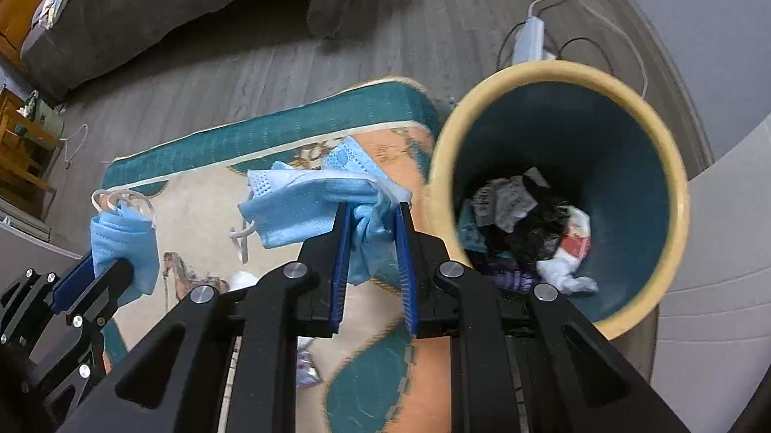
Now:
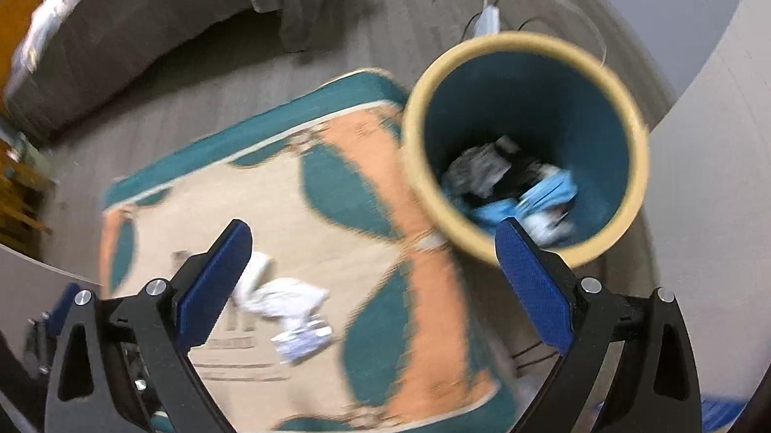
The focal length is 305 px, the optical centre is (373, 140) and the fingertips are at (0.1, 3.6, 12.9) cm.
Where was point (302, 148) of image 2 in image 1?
[313, 164]
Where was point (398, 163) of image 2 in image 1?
[419, 201]
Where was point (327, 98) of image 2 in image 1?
[348, 108]
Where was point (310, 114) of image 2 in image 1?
[327, 125]
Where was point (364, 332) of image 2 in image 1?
[353, 380]
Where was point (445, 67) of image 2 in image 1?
[490, 93]
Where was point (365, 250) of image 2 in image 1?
[367, 295]
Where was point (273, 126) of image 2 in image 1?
[284, 132]
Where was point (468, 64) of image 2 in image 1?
[513, 92]
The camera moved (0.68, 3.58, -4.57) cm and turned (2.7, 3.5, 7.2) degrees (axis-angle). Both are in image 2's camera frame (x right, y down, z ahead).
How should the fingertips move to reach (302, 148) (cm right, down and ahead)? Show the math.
In image 1: (313, 164)
Lens distortion: small
With the camera's turn undone = (313, 164) rotated by (-2.7, -3.5, -7.2) degrees = (298, 188)
Shift in y = 188 - 148 = 40 px
Pixels from centre = 188 - 140 = 48 px
Depth = (focal length × move down - pixels from centre × move ahead) / shift = (305 × 3.58 - 48 × (-4.57)) / 40 = (1091.9 - (-219.36)) / 40 = 1311.26 / 40 = 32.8 cm
Right of the camera ≈ -7.8 cm
Down from the camera ≈ 0.8 cm
Offset = (right, down, depth) - fingertips = (-7.8, 0.8, 32.8) - (0.1, 3.6, 12.9) = (-7.9, -2.8, 19.9) cm
Between the fingers? no
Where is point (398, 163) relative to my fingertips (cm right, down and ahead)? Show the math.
In image 1: (419, 201)
Lens distortion: small
With the camera's turn undone = (419, 201) rotated by (-2.7, -3.5, -7.2) degrees = (409, 210)
Shift in y = 210 - 163 = 47 px
Pixels from centre = 210 - 140 = 70 px
Depth = (focal length × move down - pixels from centre × move ahead) / shift = (305 × 3.58 - 70 × (-4.57)) / 47 = (1091.9 - (-319.9)) / 47 = 1411.8 / 47 = 30.0 cm
Right of the camera = (x - centre x) × depth / focal length = (398 - 373) × 30.0 / 305 = 2.5 cm
Down from the camera = (y - centre y) × depth / focal length = (163 - 140) × 30.0 / 305 = 2.3 cm
Offset = (right, down, depth) - fingertips = (2.5, 2.3, 30.0) - (0.1, 3.6, 12.9) = (2.4, -1.3, 17.1) cm
Between the fingers? no
